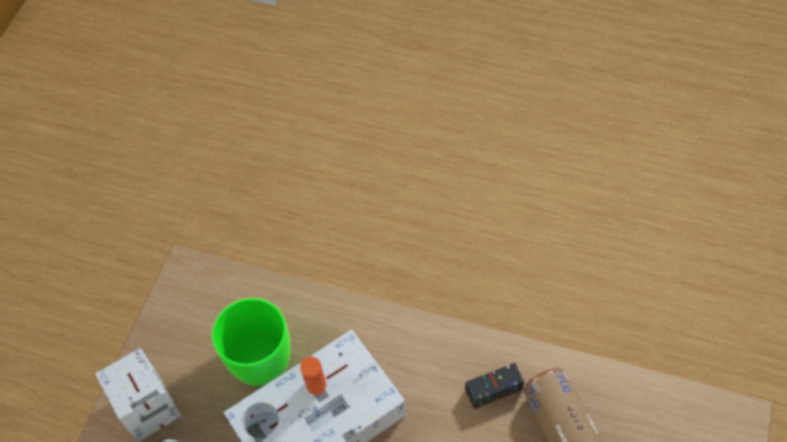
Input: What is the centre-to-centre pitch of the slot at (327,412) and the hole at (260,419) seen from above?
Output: roughly 2.9 inches
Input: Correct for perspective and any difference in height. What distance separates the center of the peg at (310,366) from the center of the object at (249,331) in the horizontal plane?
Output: roughly 3.5 inches
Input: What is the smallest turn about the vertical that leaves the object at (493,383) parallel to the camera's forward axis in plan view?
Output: roughly 73°
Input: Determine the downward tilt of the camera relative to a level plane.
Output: roughly 59°
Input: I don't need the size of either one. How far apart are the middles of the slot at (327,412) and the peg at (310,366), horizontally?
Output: roughly 1.4 inches
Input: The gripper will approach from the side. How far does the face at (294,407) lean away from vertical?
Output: roughly 90°
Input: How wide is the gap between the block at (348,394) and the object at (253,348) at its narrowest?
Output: roughly 0.4 inches
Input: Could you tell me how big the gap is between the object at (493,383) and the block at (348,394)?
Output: roughly 2.9 inches
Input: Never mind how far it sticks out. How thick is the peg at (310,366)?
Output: roughly 0.9 inches
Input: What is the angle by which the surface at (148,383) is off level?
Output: roughly 0°
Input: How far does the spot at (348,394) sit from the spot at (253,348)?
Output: roughly 5.7 inches
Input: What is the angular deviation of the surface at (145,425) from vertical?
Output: roughly 0°
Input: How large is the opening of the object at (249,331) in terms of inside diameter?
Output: roughly 3.1 inches
